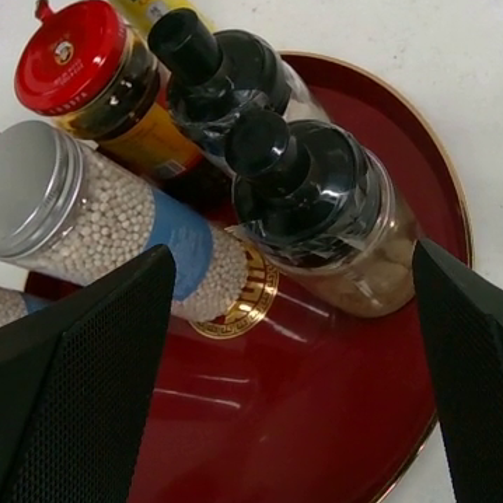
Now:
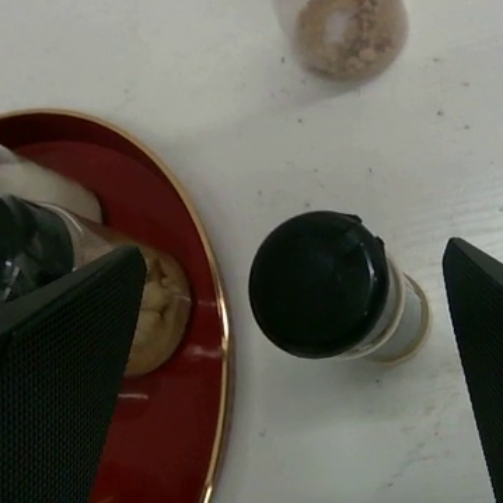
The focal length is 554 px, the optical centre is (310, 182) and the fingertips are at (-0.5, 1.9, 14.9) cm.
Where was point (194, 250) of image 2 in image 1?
[440, 220]
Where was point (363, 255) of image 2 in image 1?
out of view
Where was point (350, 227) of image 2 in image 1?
out of view
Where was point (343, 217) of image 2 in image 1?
out of view
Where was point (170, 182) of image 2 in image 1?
[439, 155]
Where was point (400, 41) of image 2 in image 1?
out of view
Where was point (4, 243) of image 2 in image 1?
[342, 174]
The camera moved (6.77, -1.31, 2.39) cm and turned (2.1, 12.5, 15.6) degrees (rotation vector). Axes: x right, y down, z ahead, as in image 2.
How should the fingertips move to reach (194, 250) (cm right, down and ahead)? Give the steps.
Same point in image 1: (440, 220)
Lens distortion: small
Without the rotation = (440, 220) rotated by (-2.1, -12.5, -15.6) degrees = (326, 220)
Shift in x = 326 - 194 = 132 px
Pixels from centre = 326 - 310 = 16 px
Depth = (focal length × move right - pixels from centre × move ahead) / shift = (554 × 6.77 - 16 × 2.39) / 132 = (3750.58 - 38.24) / 132 = 3712.34 / 132 = 28.1 cm
Right of the camera = (x - centre x) × depth / focal length = (194 - 310) × 28.1 / 554 = -5.9 cm
Down from the camera = (y - centre y) × depth / focal length = (250 - 182) × 28.1 / 554 = 3.4 cm
From the fingertips = (right, down, depth) - fingertips = (-5.9, 3.4, 28.1) - (-0.5, 1.9, 14.9) = (-5.4, 1.5, 13.2) cm
Is that point where the fingertips would close? no
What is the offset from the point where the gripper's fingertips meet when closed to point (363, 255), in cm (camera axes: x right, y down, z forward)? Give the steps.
Same point in image 1: out of view, so can't triangulate
Depth by eye ≈ 14.8 cm
Right of the camera = (x - centre x) × depth / focal length = (363 - 310) × 14.8 / 554 = 1.4 cm
Down from the camera = (y - centre y) × depth / focal length = (255 - 182) × 14.8 / 554 = 2.0 cm
From the fingertips = (right, down, depth) - fingertips = (1.4, 2.0, 14.8) - (-0.5, 1.9, 14.9) = (1.9, 0.1, -0.1) cm
Is that point where the fingertips would close? yes
